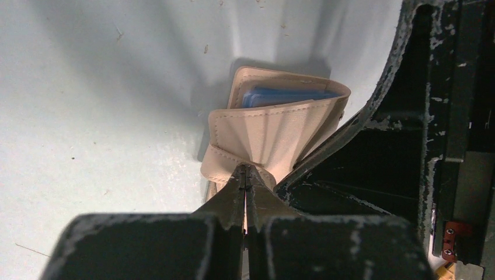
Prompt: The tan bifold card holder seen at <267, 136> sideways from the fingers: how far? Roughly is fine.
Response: Right by 1 cm

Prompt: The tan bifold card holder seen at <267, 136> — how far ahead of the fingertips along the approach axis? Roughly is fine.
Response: 1 cm

